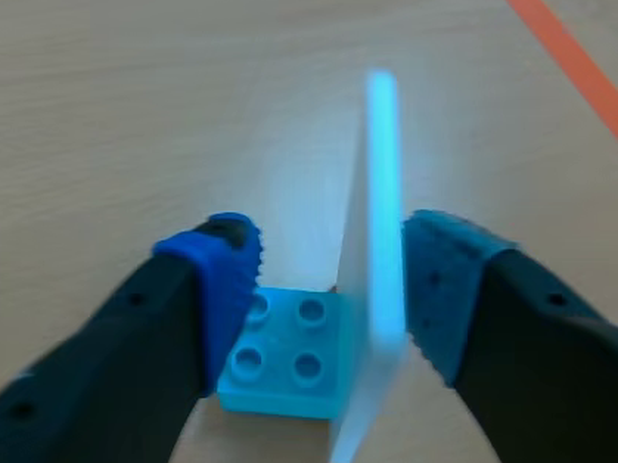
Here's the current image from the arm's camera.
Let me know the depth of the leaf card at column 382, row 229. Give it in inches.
4.5 inches.
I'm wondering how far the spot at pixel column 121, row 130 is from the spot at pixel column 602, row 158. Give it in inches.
7.5 inches.
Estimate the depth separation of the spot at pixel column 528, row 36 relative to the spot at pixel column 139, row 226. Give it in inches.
3.2 inches.
